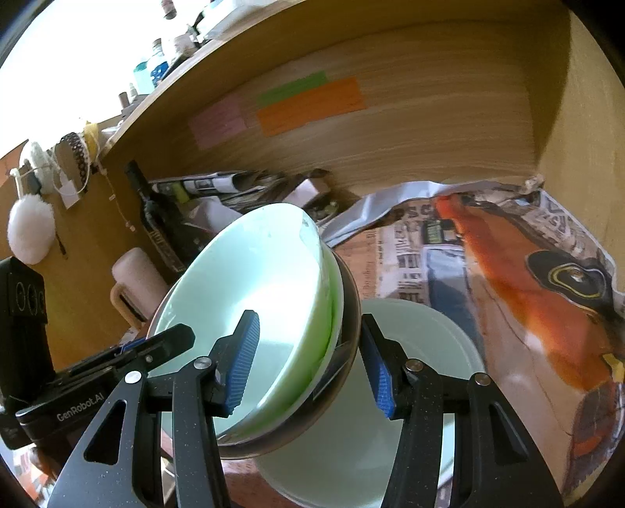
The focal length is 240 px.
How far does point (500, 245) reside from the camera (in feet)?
0.84

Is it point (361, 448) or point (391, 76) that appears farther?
point (391, 76)

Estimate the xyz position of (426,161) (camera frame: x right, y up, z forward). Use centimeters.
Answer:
(21.5, 17.5, 36.7)

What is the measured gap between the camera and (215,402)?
0.201 feet

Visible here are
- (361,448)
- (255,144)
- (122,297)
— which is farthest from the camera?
(255,144)

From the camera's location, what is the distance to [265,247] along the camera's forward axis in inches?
6.59

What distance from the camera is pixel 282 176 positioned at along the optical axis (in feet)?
1.54

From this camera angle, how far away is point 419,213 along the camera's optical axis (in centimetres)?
40.0

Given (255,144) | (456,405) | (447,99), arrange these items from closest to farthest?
(456,405), (447,99), (255,144)

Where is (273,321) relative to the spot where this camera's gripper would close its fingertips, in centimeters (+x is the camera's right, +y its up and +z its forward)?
(-2.3, -0.4, 2.4)

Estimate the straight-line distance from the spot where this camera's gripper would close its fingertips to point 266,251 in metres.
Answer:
0.06

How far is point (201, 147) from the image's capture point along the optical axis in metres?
0.49

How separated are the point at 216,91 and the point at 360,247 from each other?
387mm

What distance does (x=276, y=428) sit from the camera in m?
0.08

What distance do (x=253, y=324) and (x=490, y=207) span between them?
1.434ft

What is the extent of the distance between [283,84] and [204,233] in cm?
31.1

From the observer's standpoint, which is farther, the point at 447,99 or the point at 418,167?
the point at 418,167

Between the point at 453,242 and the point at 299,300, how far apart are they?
26.9 centimetres

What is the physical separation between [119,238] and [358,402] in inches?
19.73

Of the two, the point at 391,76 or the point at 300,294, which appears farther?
the point at 391,76

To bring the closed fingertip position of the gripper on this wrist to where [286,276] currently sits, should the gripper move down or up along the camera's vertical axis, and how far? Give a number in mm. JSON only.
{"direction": "up", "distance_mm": 25}

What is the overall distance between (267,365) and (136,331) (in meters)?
0.39

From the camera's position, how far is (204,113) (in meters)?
0.43

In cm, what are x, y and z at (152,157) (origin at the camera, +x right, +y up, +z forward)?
(-36.6, 24.1, 44.9)

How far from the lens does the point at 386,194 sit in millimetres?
410

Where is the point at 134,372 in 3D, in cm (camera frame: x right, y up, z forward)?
(-6.2, -4.1, 6.4)

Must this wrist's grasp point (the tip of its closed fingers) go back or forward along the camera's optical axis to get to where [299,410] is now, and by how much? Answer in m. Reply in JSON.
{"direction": "back", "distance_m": 0.045}
